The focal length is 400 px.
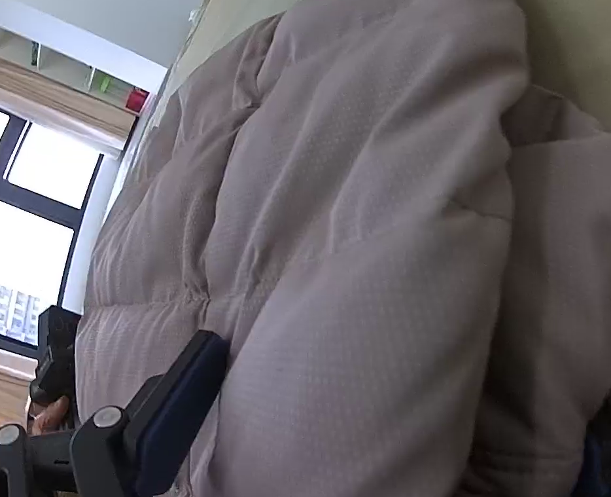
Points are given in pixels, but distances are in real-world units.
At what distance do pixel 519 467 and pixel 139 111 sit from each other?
2.713m

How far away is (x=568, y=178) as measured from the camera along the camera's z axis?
7.5cm

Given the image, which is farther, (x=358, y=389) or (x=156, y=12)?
(x=156, y=12)

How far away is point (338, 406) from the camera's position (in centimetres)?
7.0

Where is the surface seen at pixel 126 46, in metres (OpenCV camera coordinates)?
(-0.978, -1.019, 1.756)

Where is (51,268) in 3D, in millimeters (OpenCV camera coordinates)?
(-1696, 153, 2267)

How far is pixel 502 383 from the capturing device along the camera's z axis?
0.075 m

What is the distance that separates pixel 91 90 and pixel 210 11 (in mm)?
1511

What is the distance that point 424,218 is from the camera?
0.236ft

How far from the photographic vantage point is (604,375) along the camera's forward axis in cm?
6.3

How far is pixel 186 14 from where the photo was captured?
6.147 feet

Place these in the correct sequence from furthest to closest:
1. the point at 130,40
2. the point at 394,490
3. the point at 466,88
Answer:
the point at 130,40 > the point at 466,88 > the point at 394,490

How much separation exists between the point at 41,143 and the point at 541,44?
2.825 meters

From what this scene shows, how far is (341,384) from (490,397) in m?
0.035

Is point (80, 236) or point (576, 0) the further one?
point (80, 236)

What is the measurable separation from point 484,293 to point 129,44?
2223 millimetres

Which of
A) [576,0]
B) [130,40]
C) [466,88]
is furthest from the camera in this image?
[130,40]

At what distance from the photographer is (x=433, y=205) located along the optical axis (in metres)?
0.072

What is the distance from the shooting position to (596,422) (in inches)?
2.54

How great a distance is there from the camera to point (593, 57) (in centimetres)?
10.2

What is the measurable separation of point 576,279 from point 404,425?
0.047 m

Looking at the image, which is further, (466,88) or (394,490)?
(466,88)

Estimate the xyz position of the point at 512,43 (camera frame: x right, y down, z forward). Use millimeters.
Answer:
(52, -53, 83)
